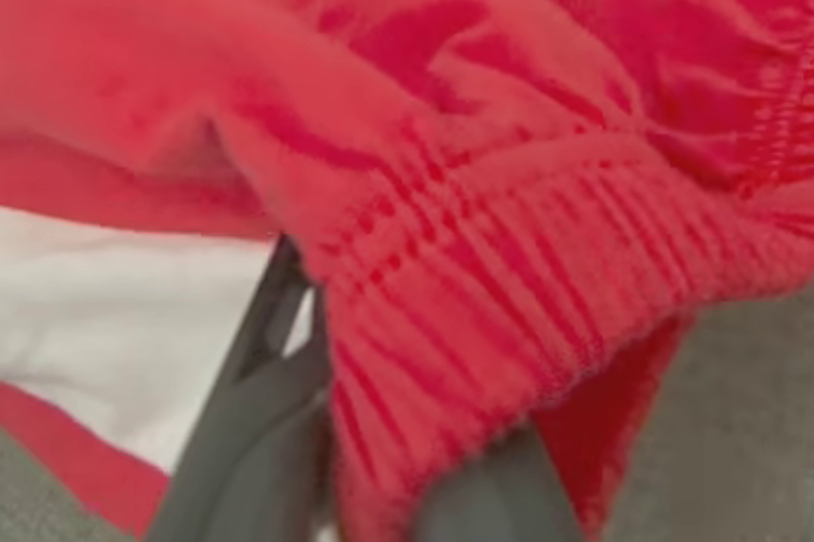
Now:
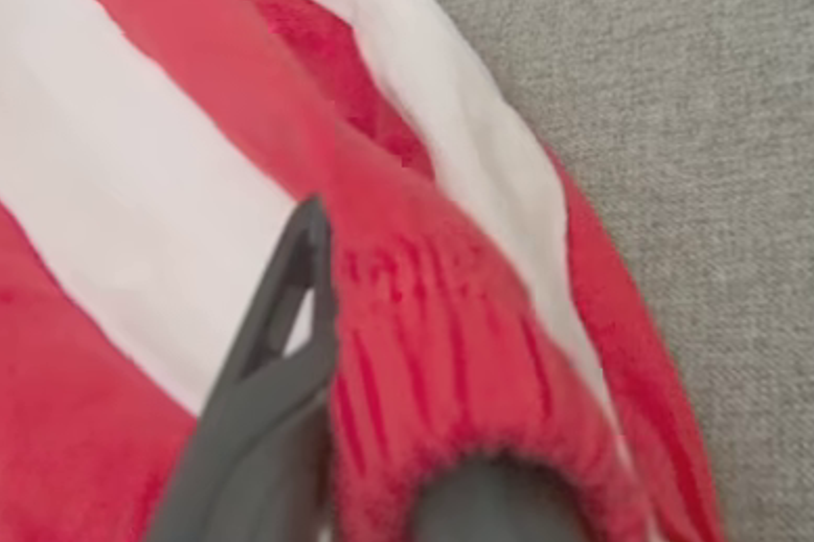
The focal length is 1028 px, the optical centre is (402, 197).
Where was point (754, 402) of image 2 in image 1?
out of view
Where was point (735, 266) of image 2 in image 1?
out of view
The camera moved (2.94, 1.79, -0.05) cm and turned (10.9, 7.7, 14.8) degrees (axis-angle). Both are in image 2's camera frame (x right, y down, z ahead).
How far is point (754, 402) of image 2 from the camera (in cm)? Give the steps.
In image 1: out of view, so can't triangulate
Estimated depth: about 14.1 cm
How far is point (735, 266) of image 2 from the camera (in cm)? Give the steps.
In image 1: out of view, so can't triangulate
Estimated depth: about 15.5 cm
